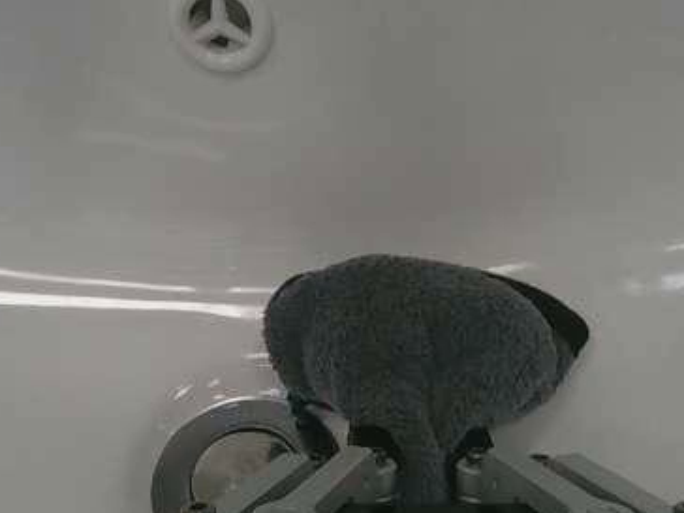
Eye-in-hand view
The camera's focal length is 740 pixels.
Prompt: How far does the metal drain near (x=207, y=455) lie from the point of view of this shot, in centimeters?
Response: about 24.0 centimetres

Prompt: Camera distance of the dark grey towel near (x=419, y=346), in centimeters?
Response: about 17.6 centimetres

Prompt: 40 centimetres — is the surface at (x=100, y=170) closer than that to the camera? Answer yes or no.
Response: yes

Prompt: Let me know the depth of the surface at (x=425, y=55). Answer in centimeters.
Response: about 21.4 centimetres

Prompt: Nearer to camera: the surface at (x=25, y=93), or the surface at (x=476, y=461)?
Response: the surface at (x=476, y=461)

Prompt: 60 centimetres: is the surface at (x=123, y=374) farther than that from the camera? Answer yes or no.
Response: no

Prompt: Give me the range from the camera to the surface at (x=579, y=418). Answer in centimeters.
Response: about 22.5 centimetres

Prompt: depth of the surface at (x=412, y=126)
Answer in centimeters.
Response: about 22.8 centimetres

